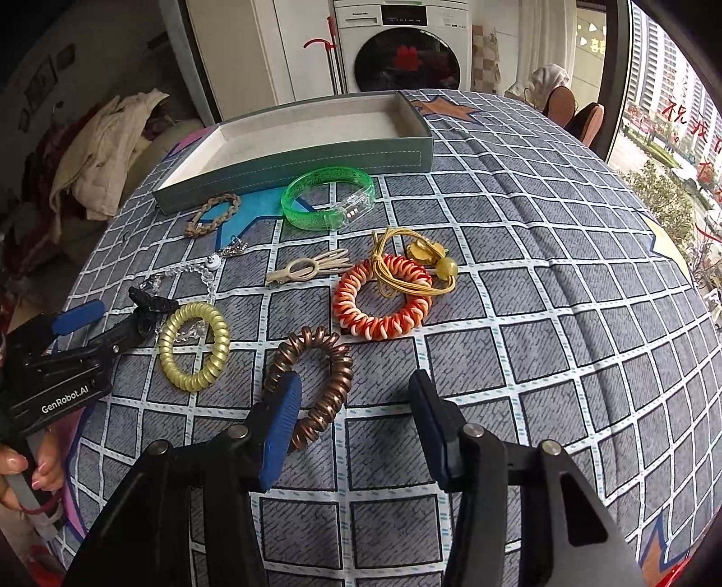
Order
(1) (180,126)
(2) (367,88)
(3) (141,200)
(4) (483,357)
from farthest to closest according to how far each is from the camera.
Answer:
(2) (367,88) → (1) (180,126) → (3) (141,200) → (4) (483,357)

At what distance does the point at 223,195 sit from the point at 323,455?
24.8cm

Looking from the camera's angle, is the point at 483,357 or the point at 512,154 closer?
the point at 483,357

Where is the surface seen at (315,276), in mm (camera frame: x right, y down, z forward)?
(-23, -20, 171)

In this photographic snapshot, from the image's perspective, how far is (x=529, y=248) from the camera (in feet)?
0.54

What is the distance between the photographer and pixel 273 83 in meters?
0.79

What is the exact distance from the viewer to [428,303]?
14.5 cm

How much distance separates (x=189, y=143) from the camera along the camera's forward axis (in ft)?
1.39

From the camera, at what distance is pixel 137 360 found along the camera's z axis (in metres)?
0.15

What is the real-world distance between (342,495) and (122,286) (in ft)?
0.86

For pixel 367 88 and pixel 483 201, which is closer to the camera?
pixel 483 201

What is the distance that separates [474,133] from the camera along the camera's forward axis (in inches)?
11.04

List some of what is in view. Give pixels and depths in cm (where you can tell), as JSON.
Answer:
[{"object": "yellow coil tie", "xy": [194, 348]}, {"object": "green bangle", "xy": [330, 199]}, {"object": "beige clip", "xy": [307, 269], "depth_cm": 17.3}, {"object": "empty grey-green tray", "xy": [293, 158], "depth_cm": 21.5}, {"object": "orange coil tie", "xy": [384, 303]}, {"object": "brown coil tie", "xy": [312, 375]}]

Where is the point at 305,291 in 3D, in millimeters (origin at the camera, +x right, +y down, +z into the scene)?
(-29, -10, 167)

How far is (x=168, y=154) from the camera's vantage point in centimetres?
41.2

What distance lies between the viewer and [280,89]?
0.87 m

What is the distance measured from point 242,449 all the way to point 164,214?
306 millimetres

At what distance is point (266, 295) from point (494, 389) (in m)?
0.14
